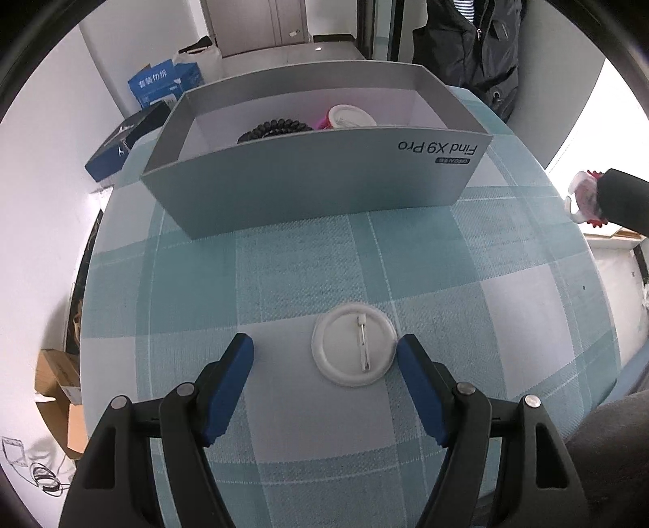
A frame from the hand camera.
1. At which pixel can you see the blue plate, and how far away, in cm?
Can't see any blue plate
2. Is a white pin badge in the frame? Return a boolean.
True
